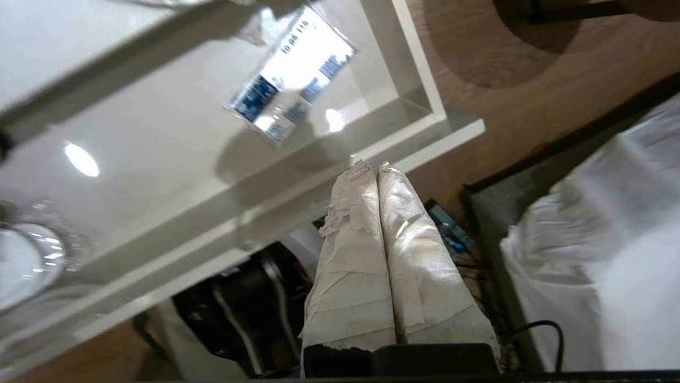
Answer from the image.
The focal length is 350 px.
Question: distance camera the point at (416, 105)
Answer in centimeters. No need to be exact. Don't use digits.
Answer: fifty-two centimetres

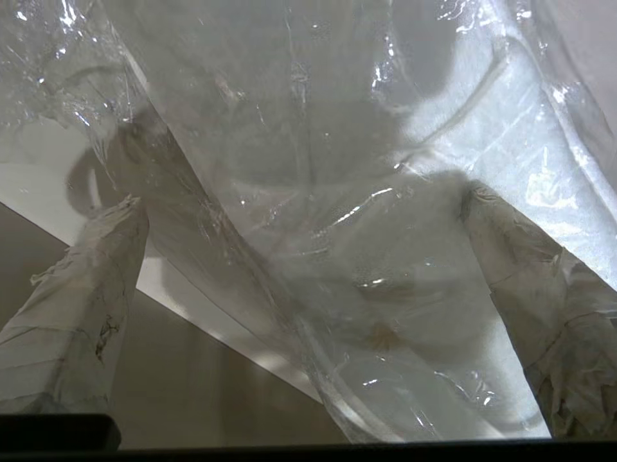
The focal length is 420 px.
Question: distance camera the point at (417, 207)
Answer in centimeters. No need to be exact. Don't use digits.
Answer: fifteen centimetres

